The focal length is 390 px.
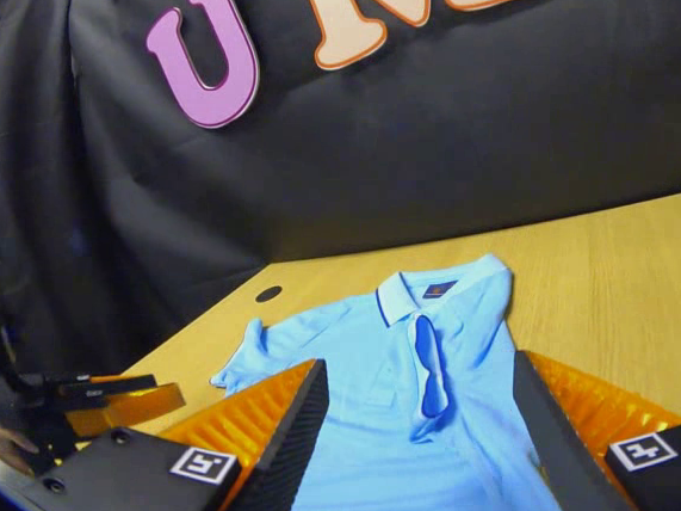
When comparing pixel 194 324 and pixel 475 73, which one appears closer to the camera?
pixel 475 73

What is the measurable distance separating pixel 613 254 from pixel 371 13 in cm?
46.4

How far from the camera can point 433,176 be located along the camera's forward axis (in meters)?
0.522

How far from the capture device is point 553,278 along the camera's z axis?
1.194 ft

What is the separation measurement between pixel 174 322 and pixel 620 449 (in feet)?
3.448

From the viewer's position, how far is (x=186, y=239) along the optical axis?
0.821 metres

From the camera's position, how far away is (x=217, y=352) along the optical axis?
514mm

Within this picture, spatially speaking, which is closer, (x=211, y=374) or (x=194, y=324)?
(x=211, y=374)

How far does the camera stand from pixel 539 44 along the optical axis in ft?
1.130

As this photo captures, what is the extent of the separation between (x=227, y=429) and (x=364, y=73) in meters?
0.507

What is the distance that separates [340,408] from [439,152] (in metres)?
0.388

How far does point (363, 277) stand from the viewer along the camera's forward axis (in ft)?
1.852

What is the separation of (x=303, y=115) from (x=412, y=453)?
51.7 cm

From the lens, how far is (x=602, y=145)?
14.96 inches

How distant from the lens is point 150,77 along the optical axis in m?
0.634

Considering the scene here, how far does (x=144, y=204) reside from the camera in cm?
82.3

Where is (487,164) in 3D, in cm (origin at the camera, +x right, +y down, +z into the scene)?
(19.6, -13.8, 47.4)

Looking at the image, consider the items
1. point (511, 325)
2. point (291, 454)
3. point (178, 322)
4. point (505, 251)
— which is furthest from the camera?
point (178, 322)

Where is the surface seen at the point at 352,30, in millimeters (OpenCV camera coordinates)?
(2, -341, 436)

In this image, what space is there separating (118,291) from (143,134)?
0.447 meters

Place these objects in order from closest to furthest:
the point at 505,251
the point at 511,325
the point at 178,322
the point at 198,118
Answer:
the point at 511,325, the point at 505,251, the point at 198,118, the point at 178,322

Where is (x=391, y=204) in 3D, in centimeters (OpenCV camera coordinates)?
(7.9, -8.9, 58.4)
